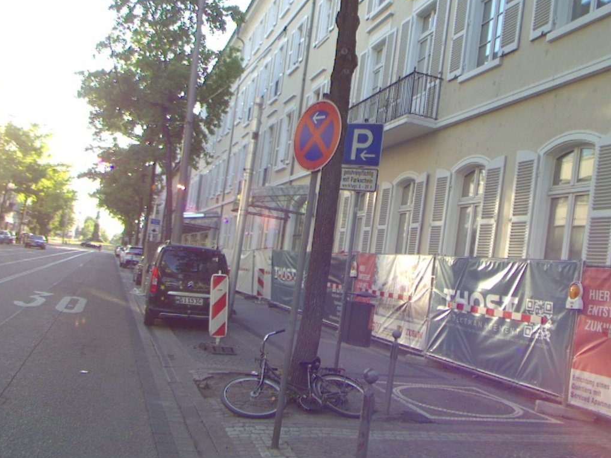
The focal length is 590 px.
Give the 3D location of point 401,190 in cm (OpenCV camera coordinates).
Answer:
(239, -92, 1486)

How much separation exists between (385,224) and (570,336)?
7.40 metres

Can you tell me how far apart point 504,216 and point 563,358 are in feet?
10.6

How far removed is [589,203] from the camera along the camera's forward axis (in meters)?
8.97

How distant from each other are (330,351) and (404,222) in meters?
4.19

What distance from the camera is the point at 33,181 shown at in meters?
72.9

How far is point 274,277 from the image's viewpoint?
20.6 meters

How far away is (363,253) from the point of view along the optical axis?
52.0 ft

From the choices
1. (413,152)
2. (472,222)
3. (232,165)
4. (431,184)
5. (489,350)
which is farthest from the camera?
(232,165)

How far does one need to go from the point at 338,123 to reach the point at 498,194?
6.62 m

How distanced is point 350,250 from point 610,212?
9.54 metres

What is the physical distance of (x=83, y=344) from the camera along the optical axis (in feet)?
30.8

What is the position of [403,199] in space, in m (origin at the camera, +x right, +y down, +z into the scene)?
(2.45, -0.69, 14.88)

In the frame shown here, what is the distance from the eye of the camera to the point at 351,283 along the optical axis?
47.7ft

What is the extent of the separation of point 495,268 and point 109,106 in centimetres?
1729

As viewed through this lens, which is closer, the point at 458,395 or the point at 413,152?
the point at 458,395

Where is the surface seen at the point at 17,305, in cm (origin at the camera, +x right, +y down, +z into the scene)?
(-642, 164, 1315)

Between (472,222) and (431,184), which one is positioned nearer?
(472,222)

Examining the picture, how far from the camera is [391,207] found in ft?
48.8

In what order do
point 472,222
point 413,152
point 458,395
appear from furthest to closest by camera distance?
point 413,152 → point 472,222 → point 458,395

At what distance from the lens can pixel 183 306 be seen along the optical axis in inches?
492

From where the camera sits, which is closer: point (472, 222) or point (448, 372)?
point (448, 372)

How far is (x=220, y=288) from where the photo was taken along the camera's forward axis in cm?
1023
